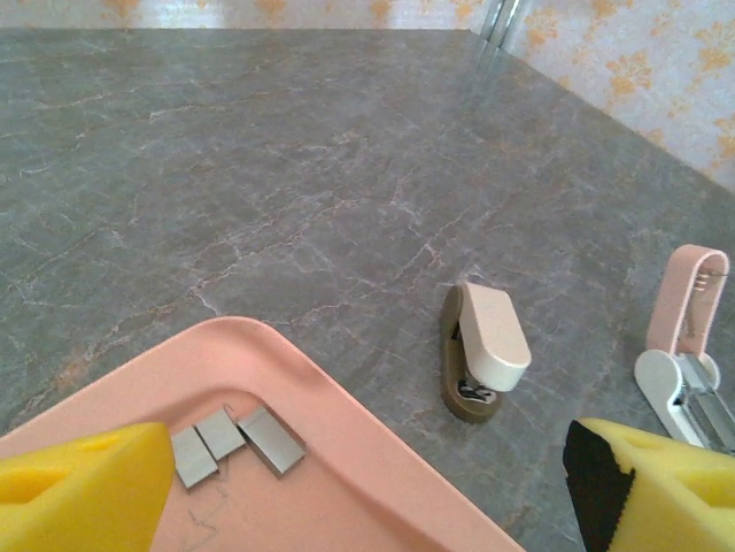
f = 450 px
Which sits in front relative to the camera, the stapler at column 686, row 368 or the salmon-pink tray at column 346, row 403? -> the salmon-pink tray
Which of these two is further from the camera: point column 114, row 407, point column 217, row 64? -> point column 217, row 64
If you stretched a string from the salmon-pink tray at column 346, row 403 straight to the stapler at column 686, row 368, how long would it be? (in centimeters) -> 18.7 centimetres
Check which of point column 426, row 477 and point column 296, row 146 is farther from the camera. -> point column 296, row 146
